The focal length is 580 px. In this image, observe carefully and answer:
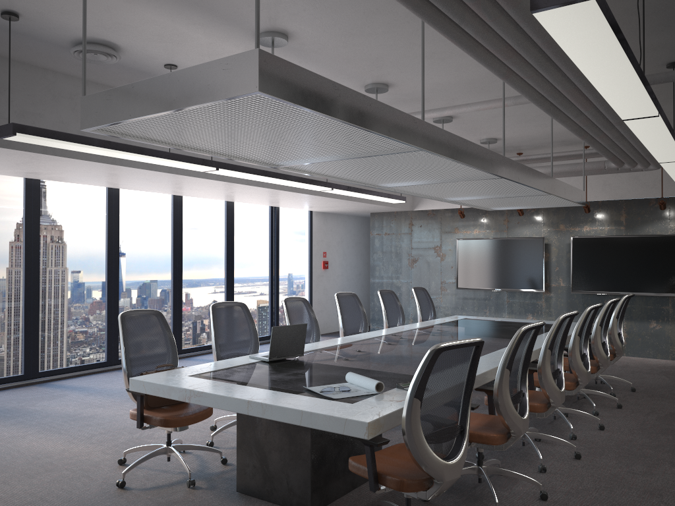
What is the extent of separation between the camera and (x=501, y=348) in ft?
17.4

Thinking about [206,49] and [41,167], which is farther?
[41,167]

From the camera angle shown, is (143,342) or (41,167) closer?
(143,342)

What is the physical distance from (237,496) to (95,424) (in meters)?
2.32

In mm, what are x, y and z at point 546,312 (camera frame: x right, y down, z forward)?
(3626, 1037, 10159)

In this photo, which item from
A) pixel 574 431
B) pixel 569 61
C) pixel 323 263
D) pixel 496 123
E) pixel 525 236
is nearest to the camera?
pixel 569 61

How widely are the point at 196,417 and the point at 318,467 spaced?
42.4 inches

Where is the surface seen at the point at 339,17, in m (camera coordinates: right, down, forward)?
(0.02, -1.75, 4.33)

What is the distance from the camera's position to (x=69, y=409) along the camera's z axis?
6055mm

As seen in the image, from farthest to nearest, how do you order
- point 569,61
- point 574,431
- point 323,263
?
point 323,263
point 574,431
point 569,61

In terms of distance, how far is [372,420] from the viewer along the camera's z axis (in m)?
2.91

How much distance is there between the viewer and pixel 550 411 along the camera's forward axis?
14.8ft

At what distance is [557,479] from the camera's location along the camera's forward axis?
4.14 meters

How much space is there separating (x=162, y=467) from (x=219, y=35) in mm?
3381

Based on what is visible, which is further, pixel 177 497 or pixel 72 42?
pixel 72 42

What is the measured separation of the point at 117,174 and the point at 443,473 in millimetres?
5324

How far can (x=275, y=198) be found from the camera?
941 centimetres

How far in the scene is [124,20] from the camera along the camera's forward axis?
4383mm

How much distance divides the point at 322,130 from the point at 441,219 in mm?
8119

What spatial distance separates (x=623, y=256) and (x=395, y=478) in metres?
7.81

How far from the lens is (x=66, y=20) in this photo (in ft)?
14.4

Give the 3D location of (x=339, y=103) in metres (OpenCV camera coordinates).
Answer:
(0.01, -0.79, 3.10)

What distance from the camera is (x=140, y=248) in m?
8.67
